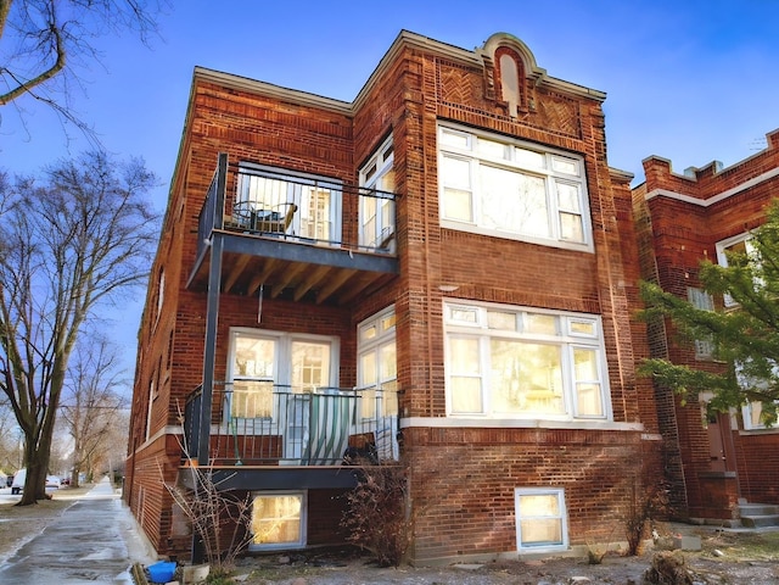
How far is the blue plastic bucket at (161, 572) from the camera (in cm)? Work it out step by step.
Endpoints: (147, 570), (176, 570)
Real size ≈ 34.7 cm
Size in the image = 176 − 147 = 29 px
Focal length ≈ 600 px
Depth = focal length × real size / size in the image = 600 × 34.7 / 29 = 717.9 cm
